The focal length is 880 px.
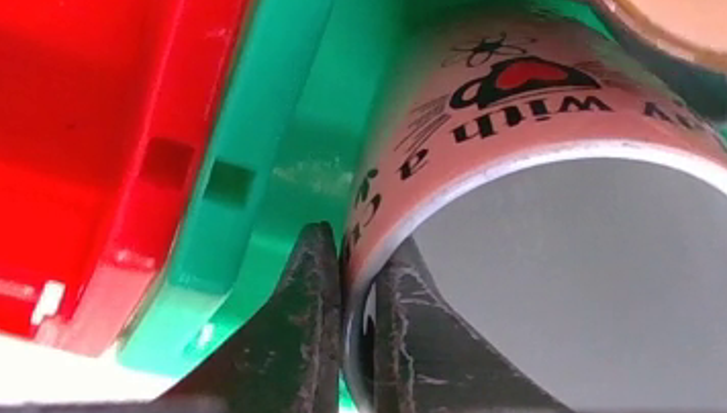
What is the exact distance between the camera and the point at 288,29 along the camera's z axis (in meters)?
0.127

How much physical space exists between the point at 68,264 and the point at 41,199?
0.106 ft

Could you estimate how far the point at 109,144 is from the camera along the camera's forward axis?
0.201 meters

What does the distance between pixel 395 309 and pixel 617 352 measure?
6.3 centimetres

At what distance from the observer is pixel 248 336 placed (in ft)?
0.321

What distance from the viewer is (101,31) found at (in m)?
0.194

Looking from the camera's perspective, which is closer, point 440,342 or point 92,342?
point 440,342

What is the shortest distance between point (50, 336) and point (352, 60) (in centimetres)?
9.0

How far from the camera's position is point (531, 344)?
0.510ft

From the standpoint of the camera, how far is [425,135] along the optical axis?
12.8 centimetres

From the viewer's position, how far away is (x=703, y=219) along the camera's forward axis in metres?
0.136

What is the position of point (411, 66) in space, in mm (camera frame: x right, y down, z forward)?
(9, -26, 159)

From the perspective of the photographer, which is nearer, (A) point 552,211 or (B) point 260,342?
(B) point 260,342

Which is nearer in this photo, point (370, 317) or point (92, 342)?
point (370, 317)

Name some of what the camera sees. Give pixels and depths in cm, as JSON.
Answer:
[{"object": "pink mug", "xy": [605, 281], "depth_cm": 15.5}]

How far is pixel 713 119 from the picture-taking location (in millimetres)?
166

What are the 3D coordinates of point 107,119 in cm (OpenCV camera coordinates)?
(-5.9, -2.0, 20.0)

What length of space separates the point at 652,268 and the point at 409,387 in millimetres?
80
